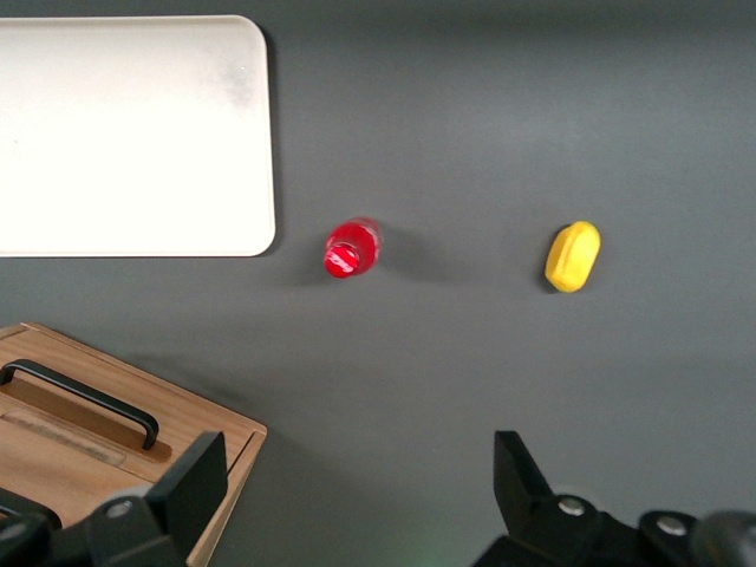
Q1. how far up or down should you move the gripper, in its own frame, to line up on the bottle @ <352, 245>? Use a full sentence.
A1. The up/down offset of the bottle @ <352, 245> from the tool axis, in the gripper's frame, is 5.6 cm up.

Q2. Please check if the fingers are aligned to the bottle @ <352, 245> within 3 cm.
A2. No

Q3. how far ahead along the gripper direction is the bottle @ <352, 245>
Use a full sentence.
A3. The axial distance from the jaws to the bottle @ <352, 245> is 24.6 cm.

